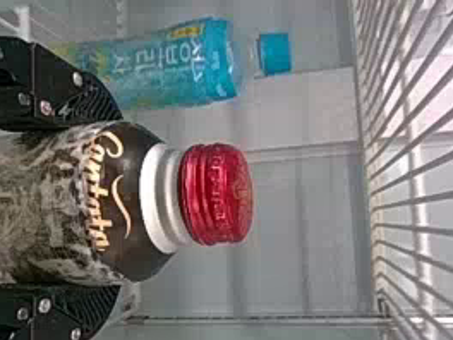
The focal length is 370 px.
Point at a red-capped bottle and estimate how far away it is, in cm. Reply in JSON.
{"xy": [74, 206], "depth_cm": 11.7}
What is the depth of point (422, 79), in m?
0.389
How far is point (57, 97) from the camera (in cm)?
12.9
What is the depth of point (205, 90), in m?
0.282
